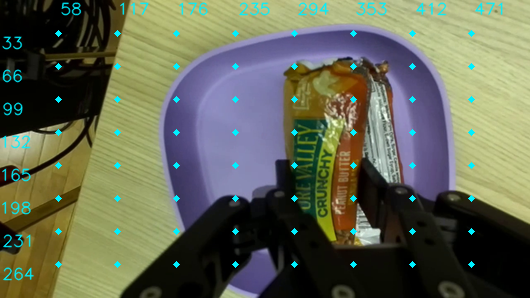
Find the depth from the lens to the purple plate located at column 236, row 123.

About 225 mm.

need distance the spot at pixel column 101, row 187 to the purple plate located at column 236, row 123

About 130 mm.

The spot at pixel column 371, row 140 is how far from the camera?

About 184 mm.

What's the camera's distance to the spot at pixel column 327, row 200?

About 154 mm.

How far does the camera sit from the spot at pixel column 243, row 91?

About 218 mm.

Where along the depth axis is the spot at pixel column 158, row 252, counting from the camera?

About 263 mm.

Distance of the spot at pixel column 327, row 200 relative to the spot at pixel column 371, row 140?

About 54 mm.

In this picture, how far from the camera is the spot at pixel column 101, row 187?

About 254 mm.

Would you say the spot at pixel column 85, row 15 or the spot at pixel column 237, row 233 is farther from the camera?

The spot at pixel column 85, row 15.

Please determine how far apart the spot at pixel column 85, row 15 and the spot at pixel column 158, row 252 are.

About 288 mm.

